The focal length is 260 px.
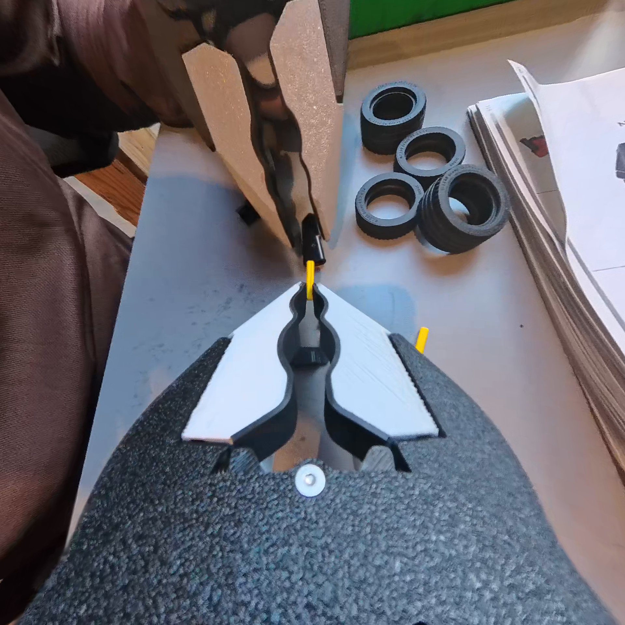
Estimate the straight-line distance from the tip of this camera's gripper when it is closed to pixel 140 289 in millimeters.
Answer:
142

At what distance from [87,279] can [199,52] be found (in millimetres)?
166

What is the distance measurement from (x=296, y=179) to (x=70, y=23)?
0.800ft

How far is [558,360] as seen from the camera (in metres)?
0.132

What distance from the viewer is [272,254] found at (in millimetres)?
188

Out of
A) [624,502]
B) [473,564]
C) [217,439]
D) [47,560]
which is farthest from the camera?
[47,560]

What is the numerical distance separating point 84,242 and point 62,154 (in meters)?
0.217

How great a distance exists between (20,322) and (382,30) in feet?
1.179

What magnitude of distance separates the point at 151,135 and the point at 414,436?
0.977m

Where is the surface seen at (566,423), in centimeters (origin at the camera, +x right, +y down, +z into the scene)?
(11.9, 5.2, 12.3)

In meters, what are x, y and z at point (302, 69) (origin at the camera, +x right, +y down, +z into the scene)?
(-0.005, -0.111, 0.120)

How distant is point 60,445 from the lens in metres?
0.167

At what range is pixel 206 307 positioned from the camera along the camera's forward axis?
186 millimetres

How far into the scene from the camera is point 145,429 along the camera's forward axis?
0.211ft

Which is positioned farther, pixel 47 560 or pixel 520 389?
pixel 47 560

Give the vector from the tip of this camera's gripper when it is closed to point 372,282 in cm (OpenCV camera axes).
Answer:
(3.8, -0.5, 1.3)

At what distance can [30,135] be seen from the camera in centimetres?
19.9

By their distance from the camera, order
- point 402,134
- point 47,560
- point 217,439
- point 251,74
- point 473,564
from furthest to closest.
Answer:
point 47,560 > point 402,134 > point 251,74 > point 217,439 > point 473,564

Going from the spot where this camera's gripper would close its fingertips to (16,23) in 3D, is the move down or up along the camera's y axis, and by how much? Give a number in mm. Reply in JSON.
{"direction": "up", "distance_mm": 221}

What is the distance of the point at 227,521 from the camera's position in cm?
4.6

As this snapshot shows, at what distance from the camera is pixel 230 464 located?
59 mm

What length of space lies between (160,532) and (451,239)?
0.529ft

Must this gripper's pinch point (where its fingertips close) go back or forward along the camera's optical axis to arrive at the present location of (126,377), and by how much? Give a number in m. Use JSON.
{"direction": "forward", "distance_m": 0.029}

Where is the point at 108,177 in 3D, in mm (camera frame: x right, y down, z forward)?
(-529, -348, 679)

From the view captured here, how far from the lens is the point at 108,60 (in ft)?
0.760

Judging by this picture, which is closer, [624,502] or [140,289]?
[624,502]

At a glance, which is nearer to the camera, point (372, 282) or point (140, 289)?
point (372, 282)
